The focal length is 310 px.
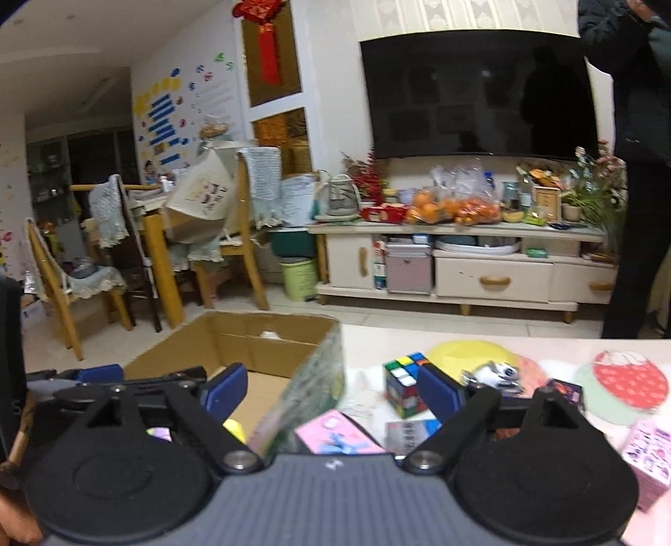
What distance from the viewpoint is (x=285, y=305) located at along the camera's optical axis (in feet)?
5.456

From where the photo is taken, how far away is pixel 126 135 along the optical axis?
2.875m

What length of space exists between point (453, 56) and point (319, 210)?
106.0 centimetres

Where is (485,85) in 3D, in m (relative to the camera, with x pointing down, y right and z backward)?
(-0.954, 0.688, -1.066)

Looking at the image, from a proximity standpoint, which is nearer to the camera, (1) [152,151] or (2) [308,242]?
(2) [308,242]

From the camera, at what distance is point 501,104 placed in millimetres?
1078

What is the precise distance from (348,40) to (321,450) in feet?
5.807

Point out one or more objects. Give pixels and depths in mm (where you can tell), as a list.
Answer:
- pink box (335,432): 224 mm
- strawberry mat (629,381)
- pink carton (651,453)
- blurred greenish packet (310,394)

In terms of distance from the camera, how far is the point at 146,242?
1328 mm

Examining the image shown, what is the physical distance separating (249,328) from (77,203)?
13.020 feet

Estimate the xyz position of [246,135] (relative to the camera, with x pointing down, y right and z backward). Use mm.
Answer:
(-978, -552, -1697)

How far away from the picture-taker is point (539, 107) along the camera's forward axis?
1.000 m

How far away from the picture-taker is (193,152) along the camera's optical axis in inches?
75.86

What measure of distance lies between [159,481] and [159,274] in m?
1.595

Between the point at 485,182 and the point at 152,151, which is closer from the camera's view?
the point at 485,182

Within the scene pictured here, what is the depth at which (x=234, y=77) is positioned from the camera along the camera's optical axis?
155.8 cm

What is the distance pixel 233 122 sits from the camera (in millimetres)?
1691
